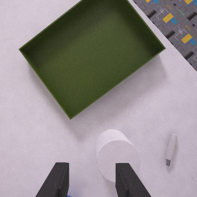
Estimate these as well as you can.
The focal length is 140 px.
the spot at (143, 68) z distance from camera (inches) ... 9.7
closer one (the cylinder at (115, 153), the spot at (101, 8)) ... cylinder at (115, 153)
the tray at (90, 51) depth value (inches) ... 9.5
